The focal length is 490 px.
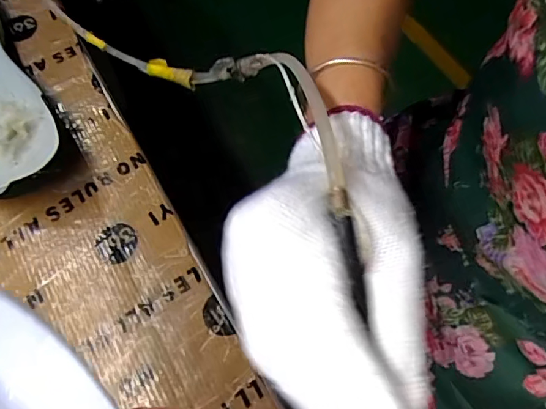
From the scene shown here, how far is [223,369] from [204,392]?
0.066 feet

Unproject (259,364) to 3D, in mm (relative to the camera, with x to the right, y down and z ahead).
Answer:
(-6, 60, 187)

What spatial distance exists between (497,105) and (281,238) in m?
0.14

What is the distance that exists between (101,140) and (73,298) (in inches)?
5.44

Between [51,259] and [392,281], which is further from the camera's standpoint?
[51,259]

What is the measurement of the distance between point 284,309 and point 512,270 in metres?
0.15

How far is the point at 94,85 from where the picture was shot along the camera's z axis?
443mm

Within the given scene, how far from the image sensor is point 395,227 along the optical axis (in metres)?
0.21

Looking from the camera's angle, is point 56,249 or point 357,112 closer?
point 357,112

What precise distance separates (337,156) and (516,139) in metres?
0.09

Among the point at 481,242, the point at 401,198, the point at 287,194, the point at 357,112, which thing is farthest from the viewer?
the point at 481,242

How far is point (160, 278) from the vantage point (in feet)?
1.23

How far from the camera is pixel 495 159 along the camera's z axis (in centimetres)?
26.9

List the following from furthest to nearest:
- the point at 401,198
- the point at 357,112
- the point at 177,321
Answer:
the point at 177,321 > the point at 357,112 > the point at 401,198

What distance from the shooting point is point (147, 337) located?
1.174 feet

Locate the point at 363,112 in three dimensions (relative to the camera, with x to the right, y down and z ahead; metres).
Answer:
(0.048, -0.049, 0.261)

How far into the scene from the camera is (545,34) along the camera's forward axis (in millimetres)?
204

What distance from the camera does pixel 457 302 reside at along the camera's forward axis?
0.35 metres

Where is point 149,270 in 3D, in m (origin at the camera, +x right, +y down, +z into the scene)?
(-0.096, 0.051, 0.378)

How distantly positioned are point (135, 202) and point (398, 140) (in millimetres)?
230

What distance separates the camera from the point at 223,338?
1.177 feet

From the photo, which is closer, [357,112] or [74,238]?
[357,112]

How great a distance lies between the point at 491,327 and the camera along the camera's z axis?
0.33 metres
